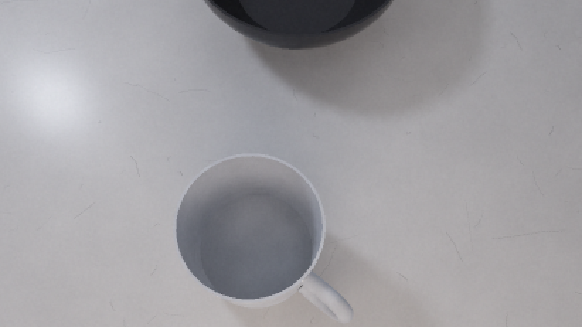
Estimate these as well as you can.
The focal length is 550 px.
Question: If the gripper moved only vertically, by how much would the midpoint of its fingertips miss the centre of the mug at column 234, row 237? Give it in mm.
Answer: 83 mm

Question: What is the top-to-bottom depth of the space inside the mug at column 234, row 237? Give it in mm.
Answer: 75 mm

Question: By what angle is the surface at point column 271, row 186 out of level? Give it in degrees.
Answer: 88 degrees

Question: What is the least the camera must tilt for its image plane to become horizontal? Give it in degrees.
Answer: 19 degrees

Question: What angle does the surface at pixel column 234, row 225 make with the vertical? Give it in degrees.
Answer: 90 degrees

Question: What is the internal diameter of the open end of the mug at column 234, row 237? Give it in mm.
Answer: 80 mm

